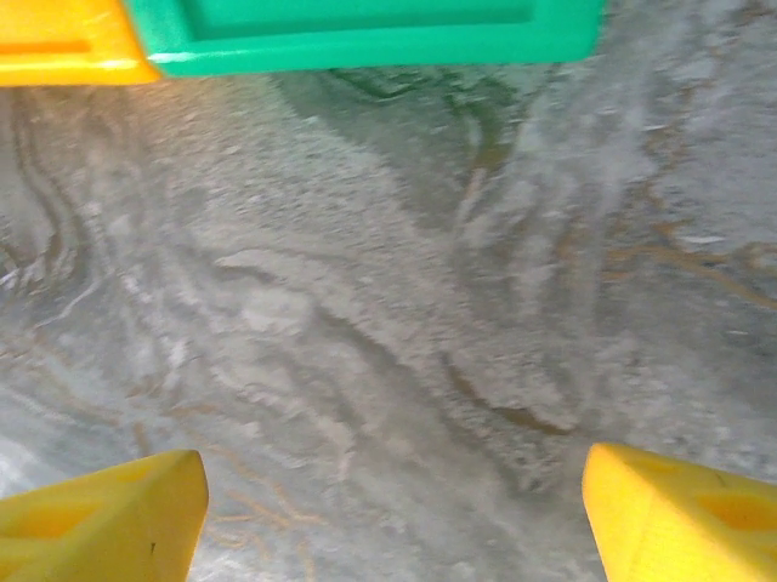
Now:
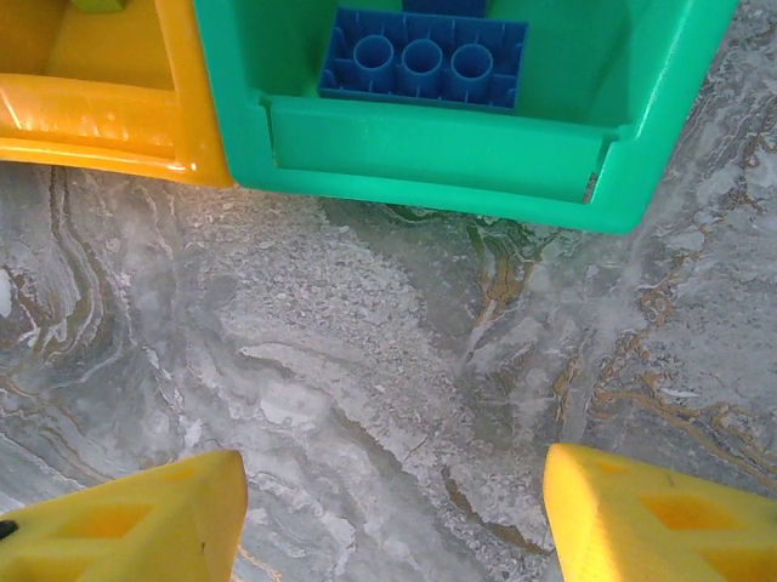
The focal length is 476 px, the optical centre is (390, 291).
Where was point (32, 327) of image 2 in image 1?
[9, 270]
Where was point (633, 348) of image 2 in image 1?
[644, 197]
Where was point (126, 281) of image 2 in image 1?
[96, 210]
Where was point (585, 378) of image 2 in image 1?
[592, 238]
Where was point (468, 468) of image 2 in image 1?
[469, 352]
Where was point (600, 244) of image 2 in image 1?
[594, 89]
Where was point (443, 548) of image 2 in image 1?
[451, 441]
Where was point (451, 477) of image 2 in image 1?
[451, 363]
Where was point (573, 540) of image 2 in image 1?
on the gripper
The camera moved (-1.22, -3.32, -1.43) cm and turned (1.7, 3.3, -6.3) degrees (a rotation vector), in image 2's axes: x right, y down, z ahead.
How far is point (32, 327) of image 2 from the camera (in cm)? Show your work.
Match in image 1: (9, 270)
Lens distortion: small
Corrected for the turn = (9, 270) rotated by (-1.7, -3.3, 6.3) degrees = (-33, 238)
Shift in y = 238 − 327 = -89 px
Pixels from centre = 238 − 291 = -53 px
Depth = (focal length × move down − pixels from centre × move ahead) ÷ shift = (476 × (-3.32) − (-53) × (-1.43)) ÷ (-89) = (-1580.32 − 75.79) ÷ (-89) = -1656.11 ÷ (-89) = 18.6 cm
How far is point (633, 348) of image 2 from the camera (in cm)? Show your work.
Match in image 1: (644, 197)
Lens distortion: small
Corrected for the turn = (644, 197) rotated by (-1.7, -3.3, 6.3) degrees = (616, 240)
Shift in y = 240 − 348 = -108 px
Pixels from centre = 240 − 291 = -51 px
Depth = (focal length × move down − pixels from centre × move ahead) ÷ shift = (476 × (-3.32) − (-51) × (-1.43)) ÷ (-108) = (-1580.32 − 72.93) ÷ (-108) = -1653.25 ÷ (-108) = 15.3 cm
